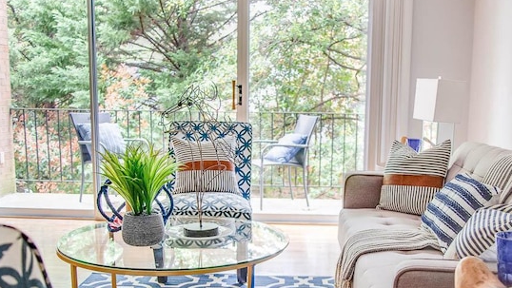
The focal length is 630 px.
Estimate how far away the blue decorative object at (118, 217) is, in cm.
275.6
